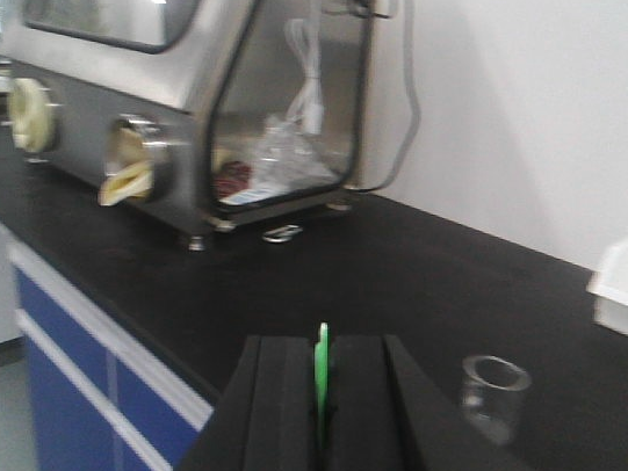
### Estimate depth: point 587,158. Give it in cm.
100.9 cm

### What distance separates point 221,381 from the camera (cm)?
64.5 cm

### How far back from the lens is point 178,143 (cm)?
90.6 cm

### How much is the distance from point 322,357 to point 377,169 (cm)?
126.0 cm

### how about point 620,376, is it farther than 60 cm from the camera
Yes

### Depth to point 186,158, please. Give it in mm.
900 mm

